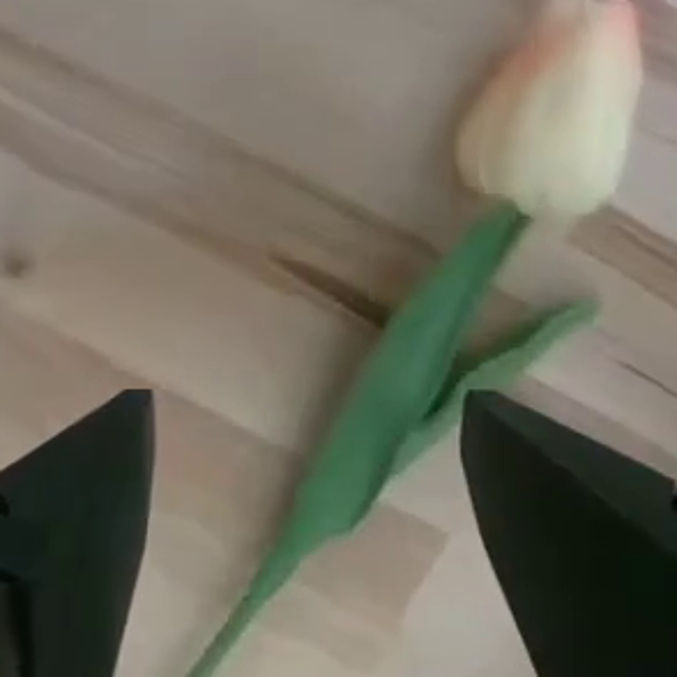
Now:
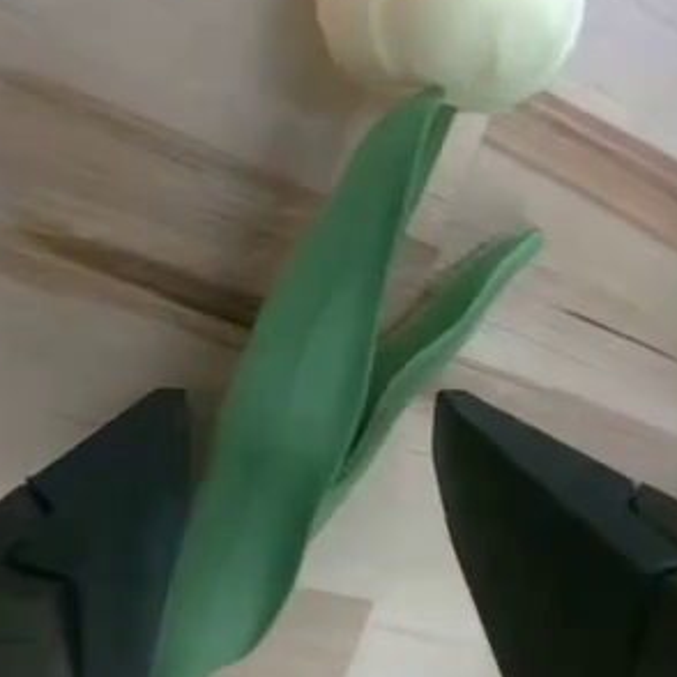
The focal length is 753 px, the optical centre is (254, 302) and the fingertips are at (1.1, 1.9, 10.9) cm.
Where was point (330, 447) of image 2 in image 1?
[413, 411]
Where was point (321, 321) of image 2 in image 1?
[421, 336]
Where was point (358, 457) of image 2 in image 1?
[434, 421]
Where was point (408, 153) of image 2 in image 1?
[488, 244]
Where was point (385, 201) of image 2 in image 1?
[470, 273]
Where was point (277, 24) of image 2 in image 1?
[437, 145]
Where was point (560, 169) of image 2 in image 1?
[623, 263]
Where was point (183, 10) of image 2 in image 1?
[377, 136]
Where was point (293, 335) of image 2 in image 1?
[404, 340]
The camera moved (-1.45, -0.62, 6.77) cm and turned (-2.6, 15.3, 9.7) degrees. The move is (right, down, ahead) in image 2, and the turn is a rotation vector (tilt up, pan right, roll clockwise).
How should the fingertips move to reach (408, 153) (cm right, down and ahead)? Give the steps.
Same point in image 1: (488, 244)
Lens distortion: small
With the camera's turn undone = (488, 244) rotated by (2.6, -15.3, -9.7) degrees = (266, 192)
Disparity in x = 266 - 408 = -142 px
Pixels from centre = 266 - 254 = 12 px
Depth = (focal length * move right - pixels from centre * move ahead) / disparity = (753 * (-1.45) - 12 * 6.77) / (-142) = (-1091.85 - 81.24) / (-142) = -1173.09 / (-142) = 8.3 cm
Right of the camera = (x - centre x) * depth / focal length = (408 - 254) * 8.3 / 753 = 1.7 cm
Down from the camera = (y - centre y) * depth / focal length = (153 - 302) * 8.3 / 753 = -1.6 cm
Offset = (right, down, depth) - fingertips = (1.7, -1.6, 8.3) - (1.1, 1.9, 10.9) = (0.6, -3.5, -2.6) cm
Between the fingers? no
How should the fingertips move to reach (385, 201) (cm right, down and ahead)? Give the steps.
Same point in image 1: (470, 273)
Lens distortion: small
With the camera's turn undone = (470, 273) rotated by (2.6, -15.3, -9.7) degrees = (254, 222)
Disparity in x = 254 - 385 = -131 px
Pixels from centre = 254 - 254 = 0 px
Depth = (focal length * move right - pixels from centre * move ahead) / disparity = (753 * (-1.45) - 0 * 6.77) / (-131) = (-1091.85 - 0) / (-131) = -1091.85 / (-131) = 8.3 cm
Right of the camera = (x - centre x) * depth / focal length = (385 - 254) * 8.3 / 753 = 1.4 cm
Down from the camera = (y - centre y) * depth / focal length = (201 - 302) * 8.3 / 753 = -1.1 cm
Offset = (right, down, depth) - fingertips = (1.4, -1.1, 8.3) - (1.1, 1.9, 10.9) = (0.3, -3.0, -2.6) cm
Between the fingers? no
